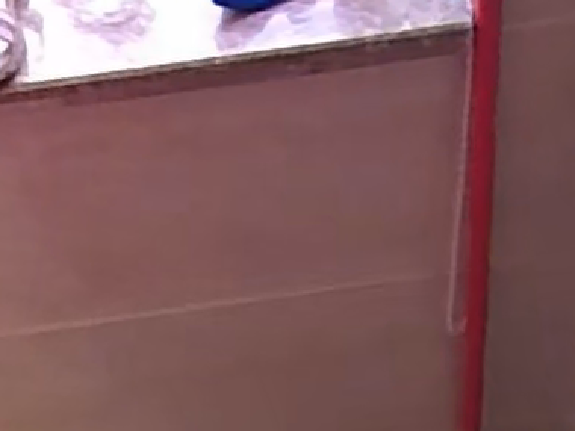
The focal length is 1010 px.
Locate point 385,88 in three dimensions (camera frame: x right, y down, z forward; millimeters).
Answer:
(79, -104, 816)

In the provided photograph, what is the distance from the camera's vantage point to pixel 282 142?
34.10 inches

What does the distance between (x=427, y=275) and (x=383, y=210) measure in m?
0.09

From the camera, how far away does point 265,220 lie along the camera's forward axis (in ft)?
3.09

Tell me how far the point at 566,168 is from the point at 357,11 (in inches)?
11.39

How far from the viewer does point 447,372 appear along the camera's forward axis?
114.1 centimetres

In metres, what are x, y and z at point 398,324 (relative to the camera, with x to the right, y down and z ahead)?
(0.117, 0.114, 1.068)

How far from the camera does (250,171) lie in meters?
0.89

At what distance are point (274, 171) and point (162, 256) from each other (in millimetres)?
151

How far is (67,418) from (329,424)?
303 mm

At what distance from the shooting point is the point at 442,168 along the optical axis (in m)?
0.90

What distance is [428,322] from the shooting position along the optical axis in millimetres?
1060

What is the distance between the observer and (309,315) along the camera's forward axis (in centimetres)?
103.7

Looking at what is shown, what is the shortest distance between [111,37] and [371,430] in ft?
2.01

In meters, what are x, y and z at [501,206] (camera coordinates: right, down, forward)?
(0.216, -0.010, 1.024)

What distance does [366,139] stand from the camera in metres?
0.87

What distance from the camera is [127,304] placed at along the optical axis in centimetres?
100.2

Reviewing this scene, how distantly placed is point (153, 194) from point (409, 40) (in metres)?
0.28
